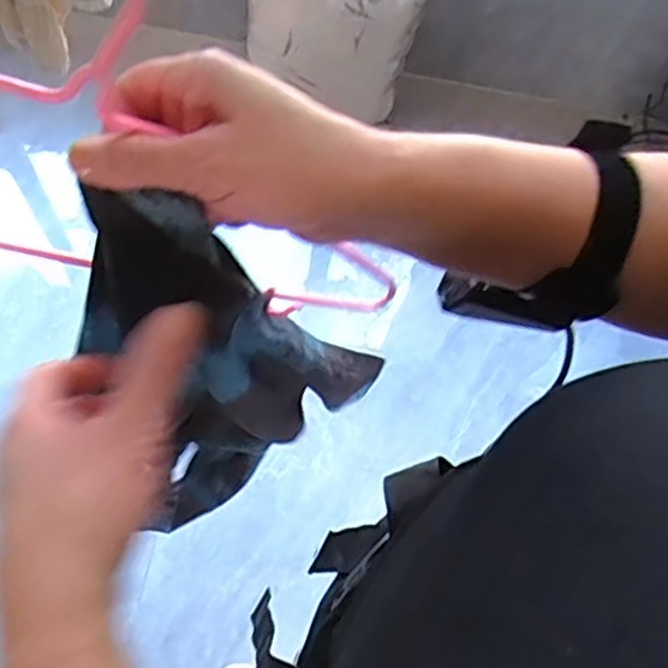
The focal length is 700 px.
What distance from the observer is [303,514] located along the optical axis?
131.0 cm

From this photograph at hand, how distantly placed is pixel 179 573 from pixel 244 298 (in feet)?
3.168

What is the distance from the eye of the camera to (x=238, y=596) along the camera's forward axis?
124.8 cm

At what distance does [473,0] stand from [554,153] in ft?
4.355

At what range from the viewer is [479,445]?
1.396 m

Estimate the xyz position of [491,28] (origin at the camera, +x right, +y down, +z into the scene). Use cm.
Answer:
(33.9, -65.9, 151.9)

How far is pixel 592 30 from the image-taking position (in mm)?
1473

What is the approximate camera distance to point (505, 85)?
163.9 cm

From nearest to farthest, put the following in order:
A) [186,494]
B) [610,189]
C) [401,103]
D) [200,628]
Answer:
1. [610,189]
2. [186,494]
3. [200,628]
4. [401,103]

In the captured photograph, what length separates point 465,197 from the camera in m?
0.291

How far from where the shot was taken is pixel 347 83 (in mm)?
1491

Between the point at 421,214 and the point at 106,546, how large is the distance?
0.579 feet

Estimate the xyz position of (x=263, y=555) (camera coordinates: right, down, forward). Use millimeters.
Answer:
(-129, 401, 1276)

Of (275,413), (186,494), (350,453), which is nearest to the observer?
(275,413)

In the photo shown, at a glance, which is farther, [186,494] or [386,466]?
[386,466]

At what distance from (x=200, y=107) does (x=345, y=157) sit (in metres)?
0.061

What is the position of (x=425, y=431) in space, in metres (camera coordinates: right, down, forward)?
(0.178, 0.191, 1.394)

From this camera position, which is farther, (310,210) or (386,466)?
(386,466)

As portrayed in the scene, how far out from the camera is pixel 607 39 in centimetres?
148.0

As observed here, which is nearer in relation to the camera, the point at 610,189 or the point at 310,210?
the point at 310,210

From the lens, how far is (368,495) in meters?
1.339

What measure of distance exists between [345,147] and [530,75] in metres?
1.487

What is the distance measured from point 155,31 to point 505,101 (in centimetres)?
77.8
